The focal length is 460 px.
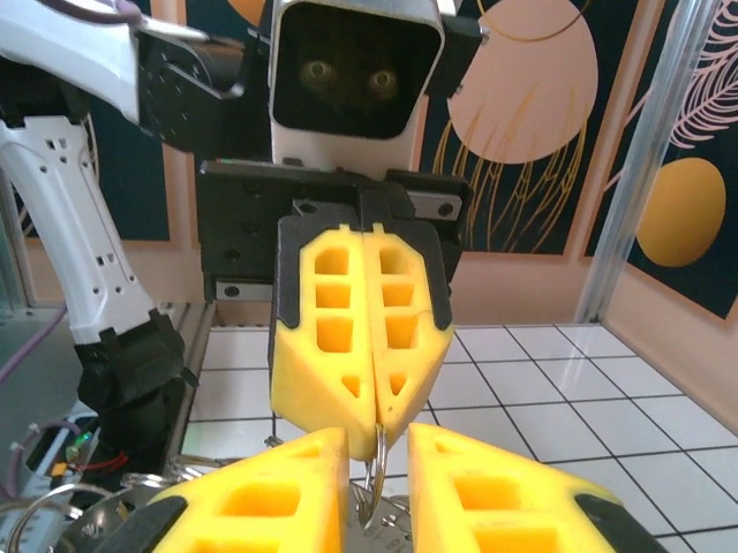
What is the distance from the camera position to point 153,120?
0.253m

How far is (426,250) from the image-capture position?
0.477 feet

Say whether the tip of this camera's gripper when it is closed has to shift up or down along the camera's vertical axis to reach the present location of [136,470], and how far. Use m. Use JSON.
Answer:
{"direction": "down", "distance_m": 0.156}

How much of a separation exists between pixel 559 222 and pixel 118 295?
72.6 cm

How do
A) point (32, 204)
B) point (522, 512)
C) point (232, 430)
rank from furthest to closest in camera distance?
point (232, 430), point (32, 204), point (522, 512)

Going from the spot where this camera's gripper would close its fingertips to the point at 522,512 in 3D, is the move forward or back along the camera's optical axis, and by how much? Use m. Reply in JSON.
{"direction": "back", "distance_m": 0.033}

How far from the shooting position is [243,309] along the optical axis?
0.793 metres

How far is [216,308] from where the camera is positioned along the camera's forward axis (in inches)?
30.66

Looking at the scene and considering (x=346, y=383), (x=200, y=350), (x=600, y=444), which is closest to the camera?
(x=346, y=383)

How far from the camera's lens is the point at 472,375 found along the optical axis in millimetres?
670

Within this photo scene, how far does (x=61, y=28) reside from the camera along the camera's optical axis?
0.949 feet

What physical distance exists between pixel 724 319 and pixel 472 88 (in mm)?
511

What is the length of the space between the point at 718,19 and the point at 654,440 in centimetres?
62.3

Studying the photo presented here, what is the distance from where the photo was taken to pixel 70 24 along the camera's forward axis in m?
0.285

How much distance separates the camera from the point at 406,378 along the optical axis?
120mm

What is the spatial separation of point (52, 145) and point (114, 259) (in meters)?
0.106

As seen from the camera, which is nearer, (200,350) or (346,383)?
(346,383)

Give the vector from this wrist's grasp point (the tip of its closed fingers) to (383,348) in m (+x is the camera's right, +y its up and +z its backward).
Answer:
(0.002, 0.016, -0.030)

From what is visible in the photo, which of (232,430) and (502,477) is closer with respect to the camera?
(502,477)

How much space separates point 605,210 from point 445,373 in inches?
17.93

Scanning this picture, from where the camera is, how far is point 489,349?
73.7cm

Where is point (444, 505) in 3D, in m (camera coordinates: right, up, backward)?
(0.010, -0.030, -0.061)

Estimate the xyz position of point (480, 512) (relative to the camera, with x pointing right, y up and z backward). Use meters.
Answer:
(0.015, -0.031, -0.060)

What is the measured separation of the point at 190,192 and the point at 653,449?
2.395ft

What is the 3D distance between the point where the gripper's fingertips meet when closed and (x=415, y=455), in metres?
0.016

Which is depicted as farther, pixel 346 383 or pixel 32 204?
pixel 32 204

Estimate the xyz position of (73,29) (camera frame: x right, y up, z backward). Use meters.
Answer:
(-0.187, 0.159, -0.285)
